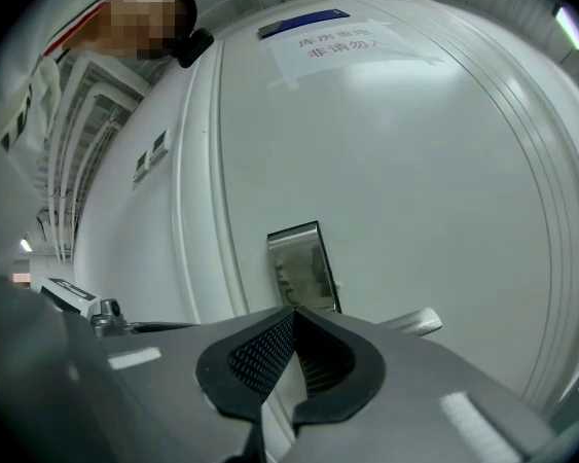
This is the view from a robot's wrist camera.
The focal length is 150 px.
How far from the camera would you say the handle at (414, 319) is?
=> 97 millimetres
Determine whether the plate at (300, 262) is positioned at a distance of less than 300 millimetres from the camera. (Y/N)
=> Y
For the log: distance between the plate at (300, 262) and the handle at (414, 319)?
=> 131 millimetres
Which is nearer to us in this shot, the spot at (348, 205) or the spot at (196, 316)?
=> the spot at (348, 205)
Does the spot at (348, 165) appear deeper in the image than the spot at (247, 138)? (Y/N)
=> N
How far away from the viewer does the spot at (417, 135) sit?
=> 154 millimetres
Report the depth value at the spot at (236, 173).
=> 235 millimetres
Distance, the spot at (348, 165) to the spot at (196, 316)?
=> 321 millimetres
